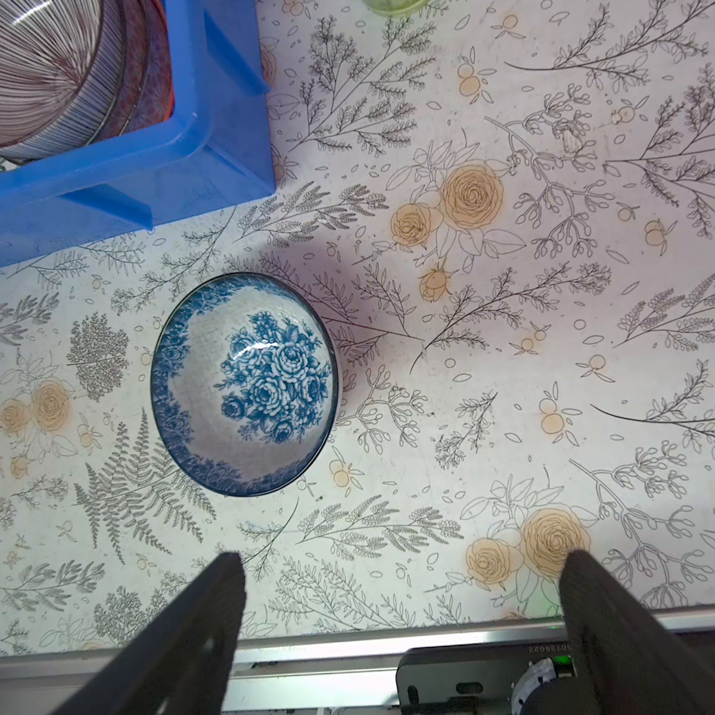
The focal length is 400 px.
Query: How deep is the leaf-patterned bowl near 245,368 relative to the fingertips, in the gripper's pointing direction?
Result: About 0.177 metres along the axis.
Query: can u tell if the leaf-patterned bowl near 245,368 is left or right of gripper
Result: The answer is left.
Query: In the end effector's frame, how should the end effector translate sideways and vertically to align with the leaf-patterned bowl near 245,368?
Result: Go 0.104 metres to the left and 0.046 metres down.
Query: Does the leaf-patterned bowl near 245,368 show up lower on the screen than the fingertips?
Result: No.
